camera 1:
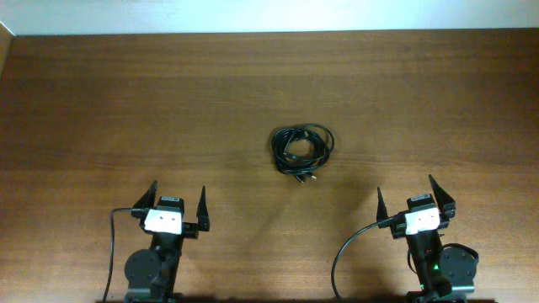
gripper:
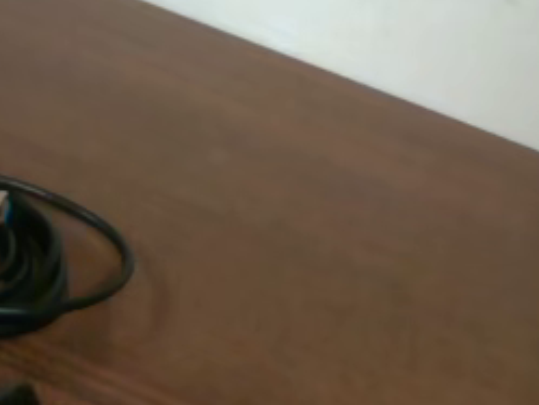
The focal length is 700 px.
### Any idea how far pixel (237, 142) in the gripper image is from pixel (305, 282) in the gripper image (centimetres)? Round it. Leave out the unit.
14

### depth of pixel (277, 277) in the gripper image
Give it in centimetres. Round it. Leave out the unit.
39

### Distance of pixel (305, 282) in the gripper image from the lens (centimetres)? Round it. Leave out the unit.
39

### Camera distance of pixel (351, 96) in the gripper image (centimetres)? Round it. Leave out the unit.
60

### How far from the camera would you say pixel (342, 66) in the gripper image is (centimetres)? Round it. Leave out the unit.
63

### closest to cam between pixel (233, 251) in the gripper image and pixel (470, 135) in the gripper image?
pixel (233, 251) in the gripper image

